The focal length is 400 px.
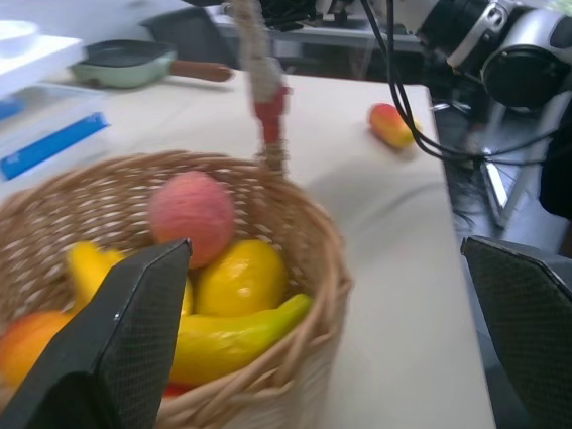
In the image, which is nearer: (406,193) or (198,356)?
(198,356)

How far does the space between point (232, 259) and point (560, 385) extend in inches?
8.49

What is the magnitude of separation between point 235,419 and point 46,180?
0.588ft

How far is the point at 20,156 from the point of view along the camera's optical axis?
42.8cm

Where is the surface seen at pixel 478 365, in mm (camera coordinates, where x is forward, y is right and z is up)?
(267, 131, -103)

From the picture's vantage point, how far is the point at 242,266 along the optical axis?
0.863ft

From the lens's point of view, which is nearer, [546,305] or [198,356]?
[546,305]

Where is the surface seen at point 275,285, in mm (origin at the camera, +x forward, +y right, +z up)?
(265, -7, -47)

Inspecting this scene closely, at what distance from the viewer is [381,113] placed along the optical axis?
539mm

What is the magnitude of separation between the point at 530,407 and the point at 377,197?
36.8cm

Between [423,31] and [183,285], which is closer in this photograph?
[183,285]

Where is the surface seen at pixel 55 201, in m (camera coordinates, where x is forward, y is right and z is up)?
(0.242, -0.142, 0.008)

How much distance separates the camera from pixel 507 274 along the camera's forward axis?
8.2 cm

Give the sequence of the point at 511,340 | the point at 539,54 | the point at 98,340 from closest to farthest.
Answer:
1. the point at 98,340
2. the point at 511,340
3. the point at 539,54

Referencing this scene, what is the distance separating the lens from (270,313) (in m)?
0.208

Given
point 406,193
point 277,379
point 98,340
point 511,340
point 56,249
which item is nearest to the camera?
point 98,340

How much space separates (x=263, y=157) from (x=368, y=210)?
0.189m

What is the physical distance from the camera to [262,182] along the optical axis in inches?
10.57

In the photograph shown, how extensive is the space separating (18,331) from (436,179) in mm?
428

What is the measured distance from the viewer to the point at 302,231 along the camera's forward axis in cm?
25.8

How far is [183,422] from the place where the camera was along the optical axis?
13.6 centimetres

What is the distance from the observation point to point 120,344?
0.197 feet
